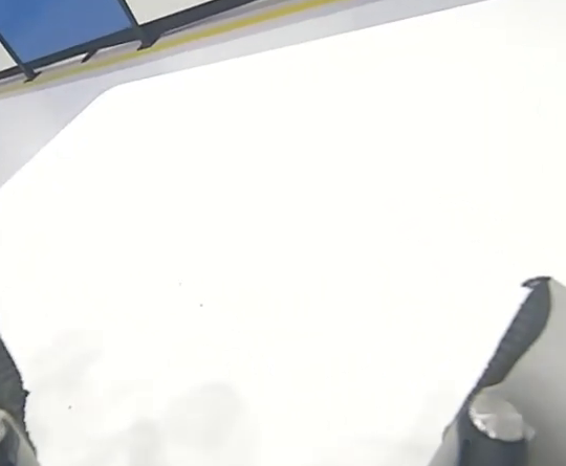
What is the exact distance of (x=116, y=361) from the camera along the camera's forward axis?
252 millimetres

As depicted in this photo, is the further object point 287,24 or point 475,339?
point 287,24

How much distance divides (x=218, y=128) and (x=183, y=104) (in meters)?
0.090

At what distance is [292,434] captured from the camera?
186mm

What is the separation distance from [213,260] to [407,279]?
11.7 centimetres

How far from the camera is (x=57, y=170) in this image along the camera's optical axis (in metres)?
0.495

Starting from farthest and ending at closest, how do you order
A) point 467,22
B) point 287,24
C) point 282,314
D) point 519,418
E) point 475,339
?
1. point 287,24
2. point 467,22
3. point 282,314
4. point 475,339
5. point 519,418

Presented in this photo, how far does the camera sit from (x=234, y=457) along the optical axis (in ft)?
0.610

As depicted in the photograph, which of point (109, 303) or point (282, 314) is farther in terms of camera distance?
point (109, 303)

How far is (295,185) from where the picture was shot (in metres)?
0.310

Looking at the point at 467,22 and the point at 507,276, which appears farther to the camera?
the point at 467,22

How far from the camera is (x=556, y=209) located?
22.4 centimetres

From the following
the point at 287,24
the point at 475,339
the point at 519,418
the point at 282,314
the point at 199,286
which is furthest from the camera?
the point at 287,24

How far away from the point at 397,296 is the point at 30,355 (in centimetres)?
22.8

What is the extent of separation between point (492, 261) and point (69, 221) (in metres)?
0.328

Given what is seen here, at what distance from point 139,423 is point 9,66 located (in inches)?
161.09

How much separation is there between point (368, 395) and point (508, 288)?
0.240 feet

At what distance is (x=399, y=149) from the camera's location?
0.299m

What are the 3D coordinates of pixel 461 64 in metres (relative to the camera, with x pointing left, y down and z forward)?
(-0.119, -0.110, 0.341)

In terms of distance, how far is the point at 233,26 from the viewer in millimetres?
2521

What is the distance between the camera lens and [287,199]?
30.3 cm

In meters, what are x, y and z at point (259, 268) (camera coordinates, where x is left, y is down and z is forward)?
(0.012, 0.021, 0.266)

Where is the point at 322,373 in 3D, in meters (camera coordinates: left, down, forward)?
(-0.018, 0.062, 0.202)
